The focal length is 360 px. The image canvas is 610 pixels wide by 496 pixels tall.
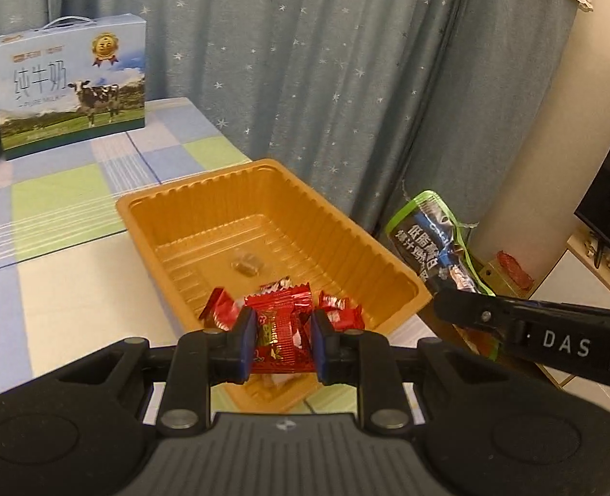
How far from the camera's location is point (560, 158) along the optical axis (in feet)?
3.67

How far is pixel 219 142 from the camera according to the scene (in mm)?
599

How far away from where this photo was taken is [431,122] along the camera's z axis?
1201mm

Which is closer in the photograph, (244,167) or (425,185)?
(244,167)

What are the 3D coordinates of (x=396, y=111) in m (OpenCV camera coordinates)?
(0.363, -0.528, 1.305)

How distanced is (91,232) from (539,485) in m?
0.46

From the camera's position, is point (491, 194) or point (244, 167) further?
point (491, 194)

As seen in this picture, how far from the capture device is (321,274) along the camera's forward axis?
41.9 centimetres

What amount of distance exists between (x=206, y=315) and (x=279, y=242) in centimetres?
16.8

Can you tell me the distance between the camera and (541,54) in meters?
0.85

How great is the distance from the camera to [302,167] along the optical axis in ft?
4.27

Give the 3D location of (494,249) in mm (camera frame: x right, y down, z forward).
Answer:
(883, 16, 1514)

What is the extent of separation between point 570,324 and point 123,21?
657 mm

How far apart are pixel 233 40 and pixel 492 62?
2.573 feet

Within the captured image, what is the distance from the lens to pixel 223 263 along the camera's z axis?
1.311 ft

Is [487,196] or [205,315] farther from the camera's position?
[487,196]

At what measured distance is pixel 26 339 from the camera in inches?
10.38

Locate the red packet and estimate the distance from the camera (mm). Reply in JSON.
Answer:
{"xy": [280, 334], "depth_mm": 141}
